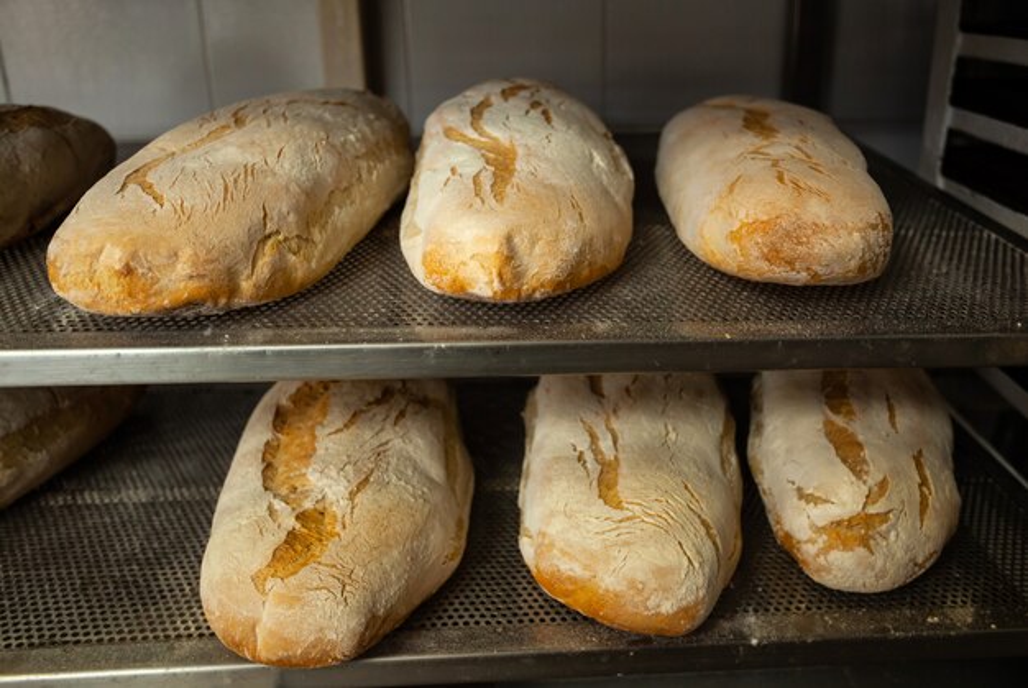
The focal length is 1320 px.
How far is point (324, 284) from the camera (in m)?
0.804
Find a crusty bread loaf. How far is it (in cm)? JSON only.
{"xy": [235, 206], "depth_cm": 77.6}
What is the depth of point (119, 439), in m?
0.992
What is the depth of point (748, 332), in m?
0.744
